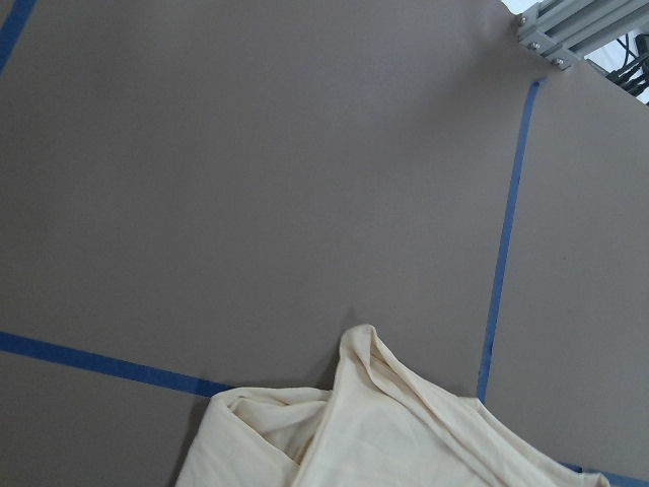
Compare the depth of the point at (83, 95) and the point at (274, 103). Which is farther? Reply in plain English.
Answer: The point at (274, 103).
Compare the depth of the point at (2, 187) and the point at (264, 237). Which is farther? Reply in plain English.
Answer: The point at (264, 237).
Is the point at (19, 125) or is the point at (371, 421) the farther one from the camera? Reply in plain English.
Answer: The point at (371, 421) is further away.
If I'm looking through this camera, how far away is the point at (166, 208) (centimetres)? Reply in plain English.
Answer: Around 30.8 cm.
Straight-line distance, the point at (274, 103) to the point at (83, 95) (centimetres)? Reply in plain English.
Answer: 12.6 cm
